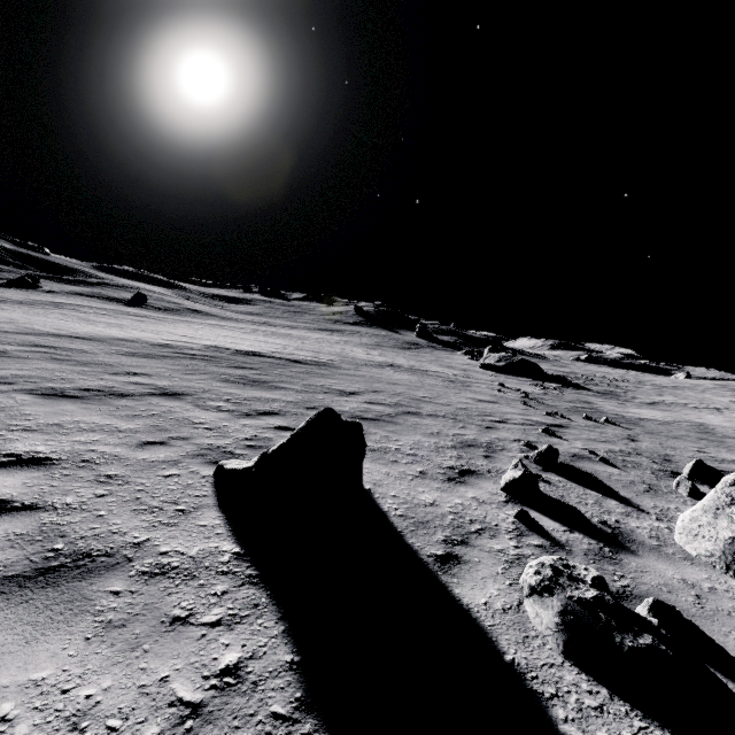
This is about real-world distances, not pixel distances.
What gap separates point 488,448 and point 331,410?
205 inches

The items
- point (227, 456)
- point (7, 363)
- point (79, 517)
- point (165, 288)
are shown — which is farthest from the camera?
point (165, 288)

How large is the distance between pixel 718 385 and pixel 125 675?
81.4 meters

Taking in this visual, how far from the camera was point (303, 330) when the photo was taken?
51.8m

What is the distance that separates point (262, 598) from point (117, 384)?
7.28 meters

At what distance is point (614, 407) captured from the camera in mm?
20016

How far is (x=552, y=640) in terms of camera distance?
2654 millimetres

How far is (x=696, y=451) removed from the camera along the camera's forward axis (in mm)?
11203

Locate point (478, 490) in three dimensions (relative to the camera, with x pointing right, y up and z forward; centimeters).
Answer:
(163, -182, 542)

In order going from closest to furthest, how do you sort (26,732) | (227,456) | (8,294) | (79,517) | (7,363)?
1. (26,732)
2. (79,517)
3. (227,456)
4. (7,363)
5. (8,294)

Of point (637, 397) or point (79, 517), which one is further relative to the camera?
point (637, 397)

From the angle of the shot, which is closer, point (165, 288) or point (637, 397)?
point (637, 397)

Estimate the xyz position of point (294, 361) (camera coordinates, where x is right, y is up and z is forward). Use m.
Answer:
(-3.38, 0.29, 17.05)

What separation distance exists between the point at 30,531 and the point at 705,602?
601cm

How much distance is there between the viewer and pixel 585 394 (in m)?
27.2

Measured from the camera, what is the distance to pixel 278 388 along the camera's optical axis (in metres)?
10.5

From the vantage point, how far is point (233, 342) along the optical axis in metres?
20.4

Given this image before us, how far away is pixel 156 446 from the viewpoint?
5.01m

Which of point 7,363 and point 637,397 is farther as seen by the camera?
point 637,397

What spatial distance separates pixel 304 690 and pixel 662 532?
212 inches

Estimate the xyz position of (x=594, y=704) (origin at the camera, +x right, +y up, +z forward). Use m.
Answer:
(1.37, -2.04, 2.22)

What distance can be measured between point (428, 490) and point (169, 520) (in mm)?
3199

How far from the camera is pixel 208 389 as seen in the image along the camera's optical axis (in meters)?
8.93
